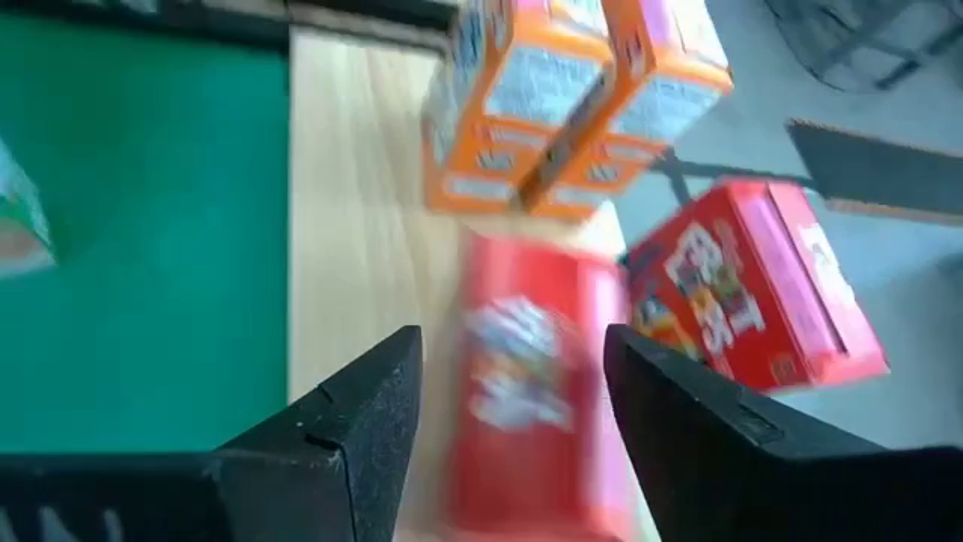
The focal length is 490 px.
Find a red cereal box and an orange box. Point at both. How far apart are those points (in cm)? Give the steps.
Red cereal box: at (741, 292), depth ≈ 16.6 cm
Orange box: at (522, 68), depth ≈ 18.0 cm
Offset across the image ≈ 11.0 cm
Depth offset = 18.0 - 16.6 = 1.4 cm
Distance = √(offset across the image² + depth offset²) = √(11.0² + 1.4²) = 11.1 cm
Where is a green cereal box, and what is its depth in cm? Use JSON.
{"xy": [24, 235], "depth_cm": 20.6}
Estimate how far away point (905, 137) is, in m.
2.486
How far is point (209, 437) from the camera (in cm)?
22.5
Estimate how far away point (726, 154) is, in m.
1.890
